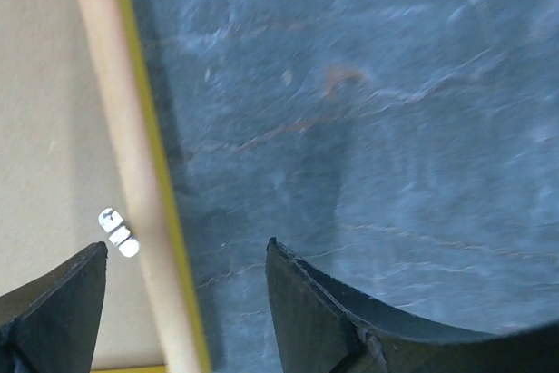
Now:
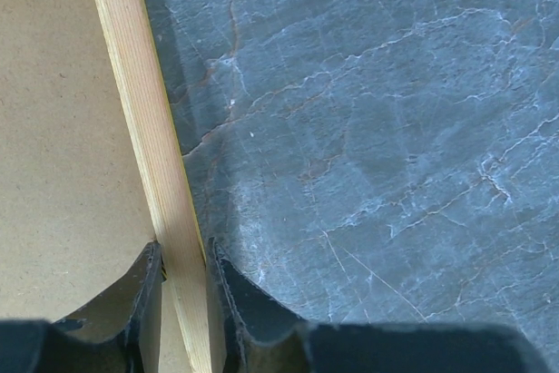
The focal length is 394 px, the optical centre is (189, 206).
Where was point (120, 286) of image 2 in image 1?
on the gripper
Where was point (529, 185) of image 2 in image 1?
out of view
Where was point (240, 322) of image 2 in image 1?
on the gripper
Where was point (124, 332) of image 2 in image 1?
on the gripper
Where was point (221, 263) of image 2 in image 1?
on the gripper
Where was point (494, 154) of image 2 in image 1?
out of view
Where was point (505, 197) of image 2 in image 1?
out of view
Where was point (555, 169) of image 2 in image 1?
out of view
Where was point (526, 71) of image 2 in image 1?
out of view
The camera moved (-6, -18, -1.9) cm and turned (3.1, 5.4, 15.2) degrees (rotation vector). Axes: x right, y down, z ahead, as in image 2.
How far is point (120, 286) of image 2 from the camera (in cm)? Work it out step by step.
Match in image 1: it moves with the camera, so can't triangulate
Estimated depth ≈ 9.8 cm
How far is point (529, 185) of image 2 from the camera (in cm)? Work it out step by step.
Match in image 1: out of view, so can't triangulate
Estimated depth ≈ 15.9 cm
